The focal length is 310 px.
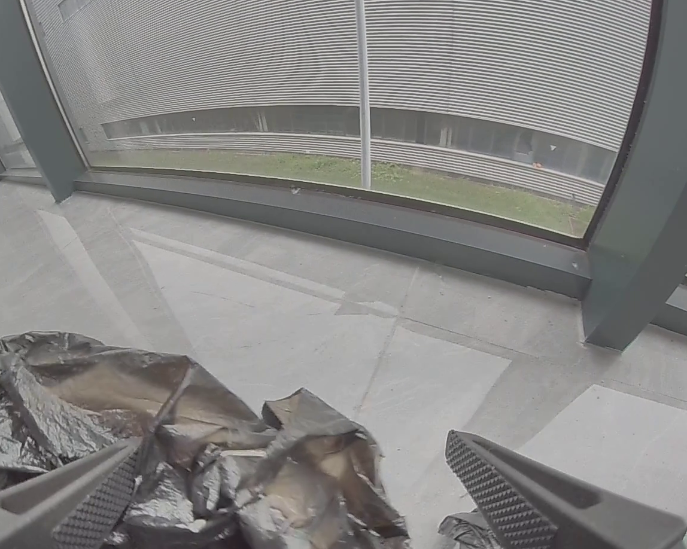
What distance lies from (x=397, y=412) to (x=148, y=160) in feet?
2.80

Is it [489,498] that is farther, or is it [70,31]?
[70,31]

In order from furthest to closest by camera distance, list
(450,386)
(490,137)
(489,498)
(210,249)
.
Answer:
(210,249)
(490,137)
(450,386)
(489,498)

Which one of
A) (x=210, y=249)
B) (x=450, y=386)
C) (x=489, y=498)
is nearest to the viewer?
(x=489, y=498)

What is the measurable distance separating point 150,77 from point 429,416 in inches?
33.03

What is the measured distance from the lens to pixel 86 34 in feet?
1.66

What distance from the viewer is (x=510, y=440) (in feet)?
0.96

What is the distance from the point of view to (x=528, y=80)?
14.11 inches

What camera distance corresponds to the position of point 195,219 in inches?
24.58

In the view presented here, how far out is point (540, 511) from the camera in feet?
0.17

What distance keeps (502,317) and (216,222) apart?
0.55 m

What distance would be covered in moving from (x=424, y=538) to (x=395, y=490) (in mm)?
54

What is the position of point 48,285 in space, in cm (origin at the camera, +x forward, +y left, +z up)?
(48.6, 63.1, -2.0)

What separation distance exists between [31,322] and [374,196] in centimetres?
70.5

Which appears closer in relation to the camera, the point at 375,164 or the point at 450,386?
the point at 450,386

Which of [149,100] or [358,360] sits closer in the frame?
[358,360]

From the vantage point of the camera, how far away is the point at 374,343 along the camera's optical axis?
1.279ft

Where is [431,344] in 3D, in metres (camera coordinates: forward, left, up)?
(0.386, -0.113, -0.087)

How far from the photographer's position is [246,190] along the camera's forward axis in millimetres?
608

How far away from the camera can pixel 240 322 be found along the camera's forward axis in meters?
0.42

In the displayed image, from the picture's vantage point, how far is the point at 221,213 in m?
0.62

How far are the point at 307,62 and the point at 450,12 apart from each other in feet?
0.77

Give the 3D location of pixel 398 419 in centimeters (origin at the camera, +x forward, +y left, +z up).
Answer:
(31.7, -6.3, -15.5)
